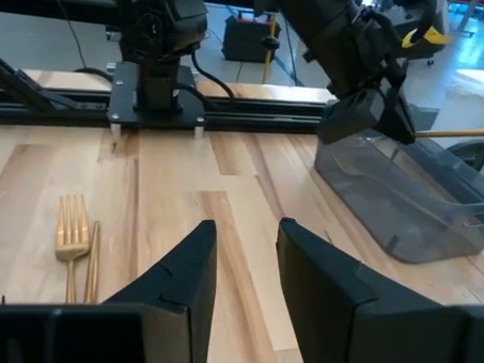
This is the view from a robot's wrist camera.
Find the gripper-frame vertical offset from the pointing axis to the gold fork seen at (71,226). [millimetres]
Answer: 93 mm down
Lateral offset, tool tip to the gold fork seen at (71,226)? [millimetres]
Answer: 137 mm to the left
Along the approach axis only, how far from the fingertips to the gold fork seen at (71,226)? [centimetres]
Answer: 16.6 cm
